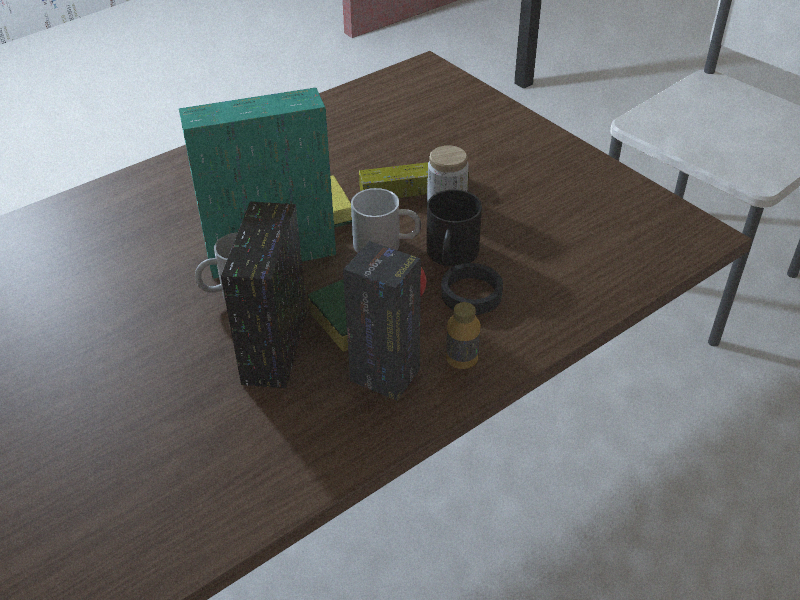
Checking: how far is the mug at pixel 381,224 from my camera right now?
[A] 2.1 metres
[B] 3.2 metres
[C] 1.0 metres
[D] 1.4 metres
[D]
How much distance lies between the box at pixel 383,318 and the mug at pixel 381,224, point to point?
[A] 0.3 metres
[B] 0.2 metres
[A]
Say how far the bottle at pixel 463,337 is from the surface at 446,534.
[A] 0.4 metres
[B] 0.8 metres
[B]
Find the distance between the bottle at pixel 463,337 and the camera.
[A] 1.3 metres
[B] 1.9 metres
[A]
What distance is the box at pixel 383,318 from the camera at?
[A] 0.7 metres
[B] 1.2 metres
[B]
